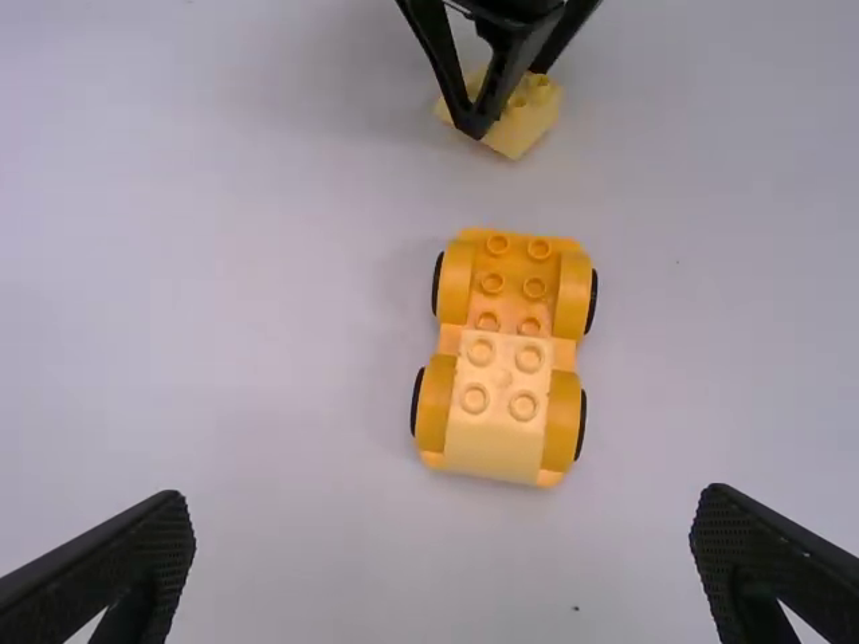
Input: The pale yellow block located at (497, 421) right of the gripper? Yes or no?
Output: Yes
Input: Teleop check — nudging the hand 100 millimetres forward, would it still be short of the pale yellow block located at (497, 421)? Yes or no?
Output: No
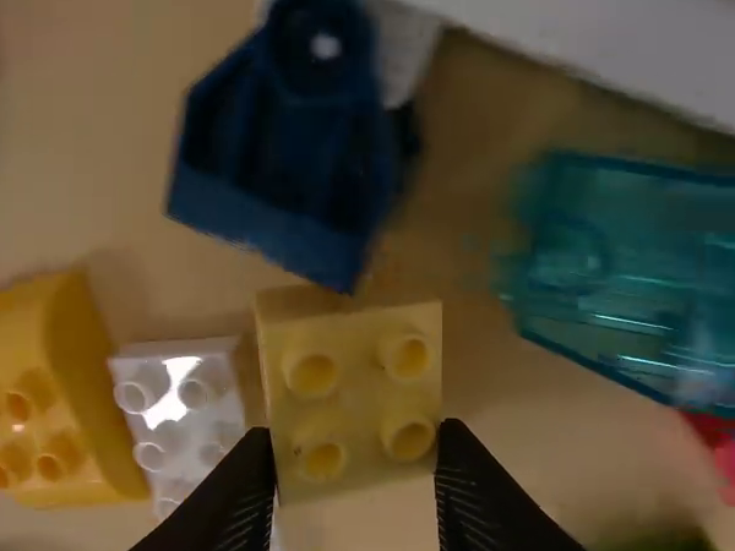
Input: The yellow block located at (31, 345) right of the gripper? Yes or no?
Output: No
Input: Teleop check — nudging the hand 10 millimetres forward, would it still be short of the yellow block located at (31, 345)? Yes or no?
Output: Yes
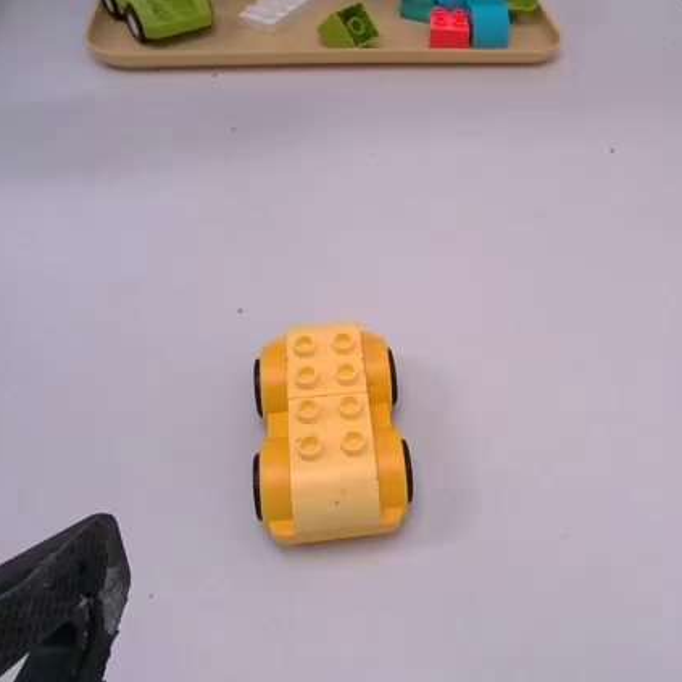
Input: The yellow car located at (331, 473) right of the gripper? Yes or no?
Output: No
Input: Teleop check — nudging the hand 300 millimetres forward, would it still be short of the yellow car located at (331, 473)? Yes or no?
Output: No
